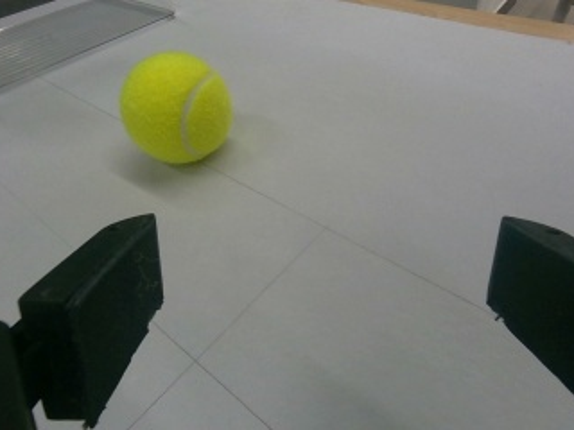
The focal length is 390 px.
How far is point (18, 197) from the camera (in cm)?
24.6
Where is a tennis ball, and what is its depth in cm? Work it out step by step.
Position in the image: (173, 95)
Edges: (175, 52), (175, 162)
Size in the image = 162 - 52 = 110 px
Physical size ~ 6.3 cm
Distance = focal length * physical size / size in the image = 390 * 6.3 / 110 = 22.3 cm
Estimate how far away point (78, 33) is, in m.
0.44
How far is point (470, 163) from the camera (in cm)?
23.7
